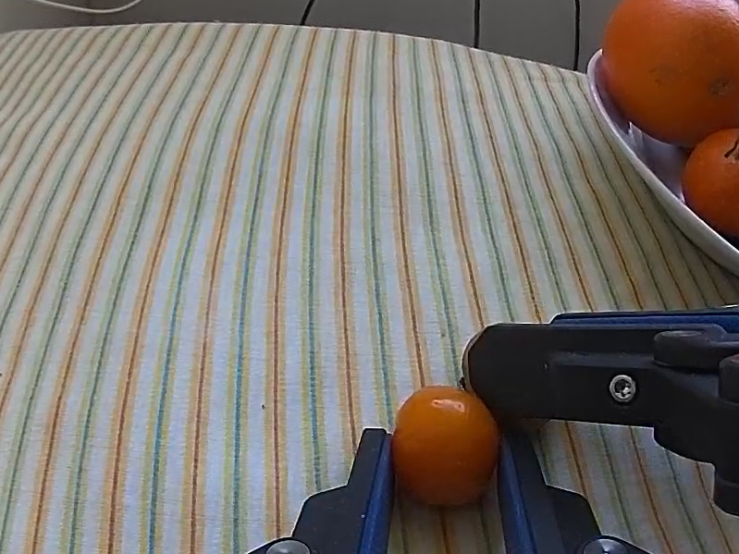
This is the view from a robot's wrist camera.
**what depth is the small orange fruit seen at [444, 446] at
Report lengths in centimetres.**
10.7

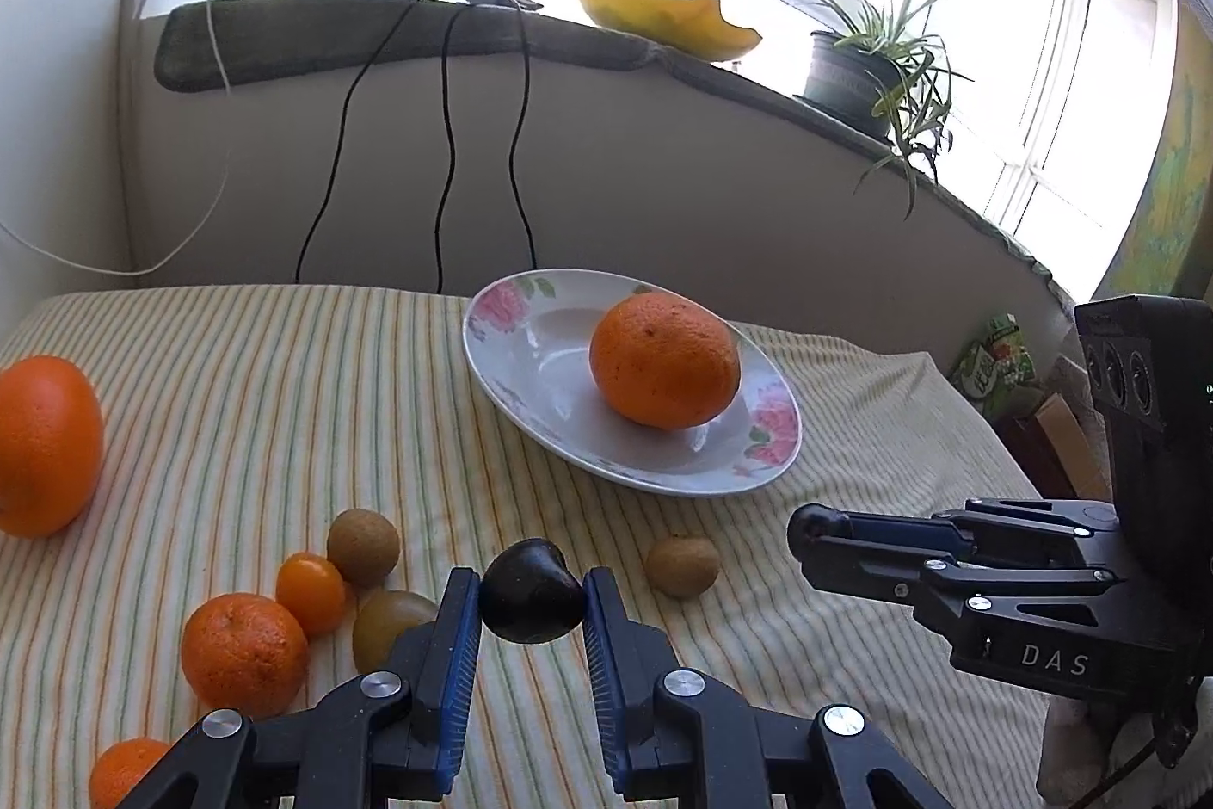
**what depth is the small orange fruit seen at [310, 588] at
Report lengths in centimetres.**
15.1

